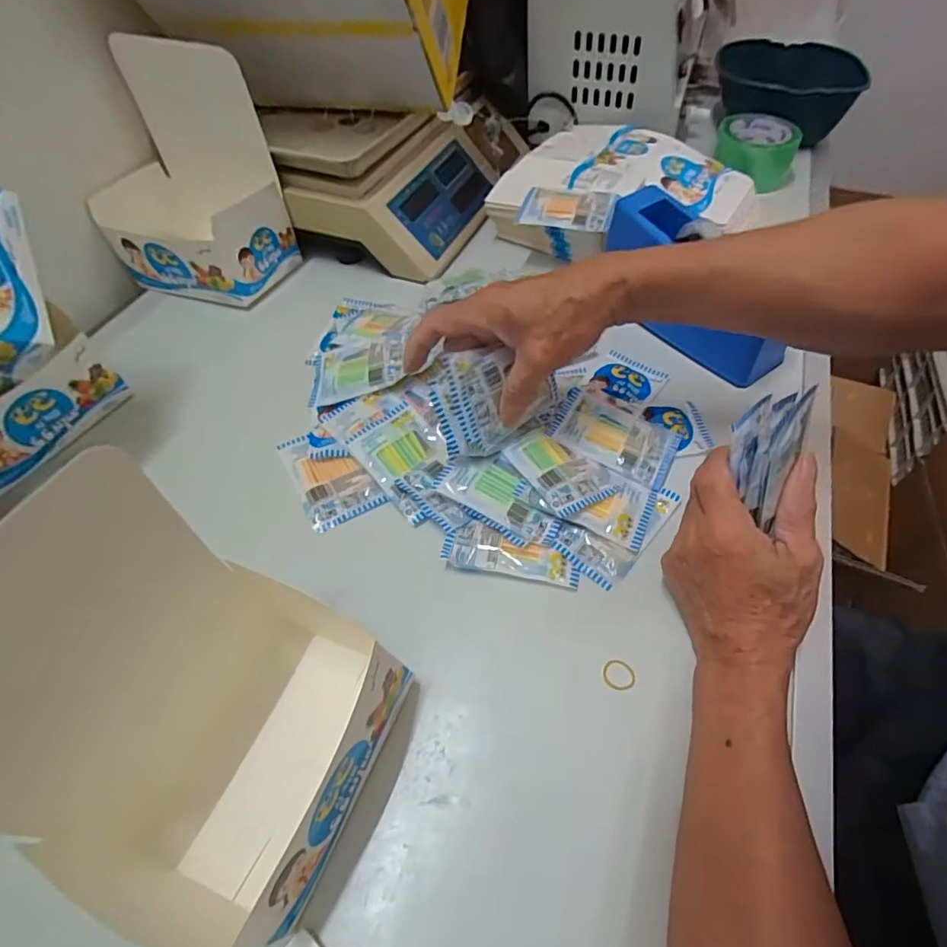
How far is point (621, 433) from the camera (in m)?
0.434
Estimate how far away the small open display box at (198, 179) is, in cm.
52.5
